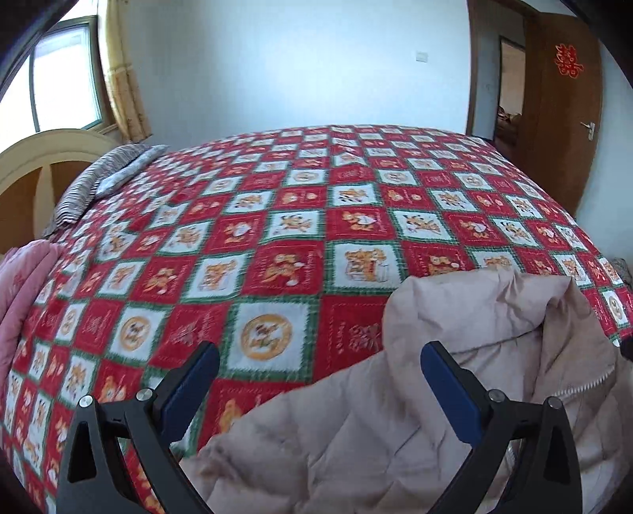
pixel (390, 216) distance to camera (meters): 0.350
3D dist pixel (169, 342) to pixel (390, 216) (meters): 0.343
depth at pixel (180, 114) (meters): 1.407
